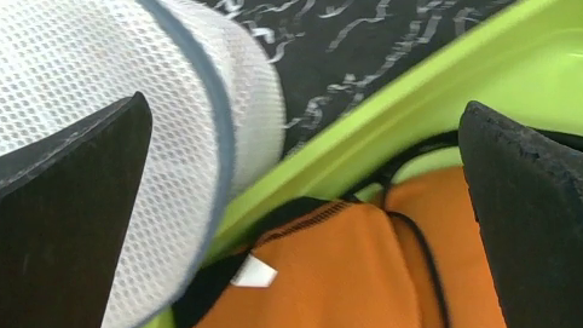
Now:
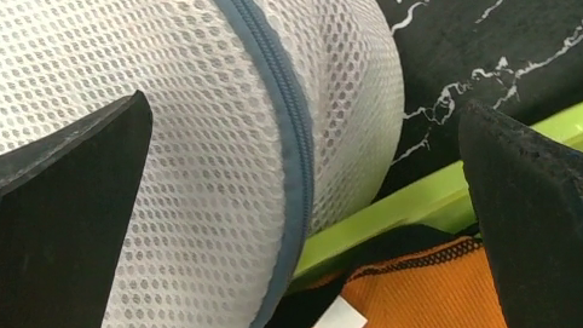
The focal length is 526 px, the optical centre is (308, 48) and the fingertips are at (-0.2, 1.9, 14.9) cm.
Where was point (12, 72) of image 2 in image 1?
out of view
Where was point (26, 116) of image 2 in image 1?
out of view
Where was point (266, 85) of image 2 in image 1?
[209, 97]
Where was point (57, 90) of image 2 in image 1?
[29, 111]
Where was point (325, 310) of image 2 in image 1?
[242, 268]
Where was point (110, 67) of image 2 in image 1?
[76, 89]
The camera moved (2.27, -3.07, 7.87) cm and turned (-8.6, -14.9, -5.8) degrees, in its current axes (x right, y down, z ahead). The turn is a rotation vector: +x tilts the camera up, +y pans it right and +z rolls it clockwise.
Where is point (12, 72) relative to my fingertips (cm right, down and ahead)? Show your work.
Same point in image 1: out of view, so can't triangulate
Depth ≈ 16.9 cm
Right of the camera = (x − centre x) × depth / focal length = (12 − 308) × 16.9 / 526 = -9.5 cm
Down from the camera = (y − centre y) × depth / focal length = (72 − 48) × 16.9 / 526 = 0.8 cm
Offset = (right, down, depth) − fingertips = (-9.5, 0.8, 16.9) − (-0.2, 1.9, 14.9) = (-9.3, -1.1, 2.0) cm
Between the fingers? no
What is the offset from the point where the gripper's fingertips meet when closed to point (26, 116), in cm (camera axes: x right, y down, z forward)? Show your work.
Same point in image 1: out of view, so can't triangulate
Depth ≈ 17.1 cm
Right of the camera = (x − centre x) × depth / focal length = (26 − 308) × 17.1 / 526 = -9.2 cm
Down from the camera = (y − centre y) × depth / focal length = (116 − 48) × 17.1 / 526 = 2.2 cm
Offset = (right, down, depth) − fingertips = (-9.2, 2.2, 17.1) − (-0.2, 1.9, 14.9) = (-9.0, 0.3, 2.2) cm
Between the fingers? no
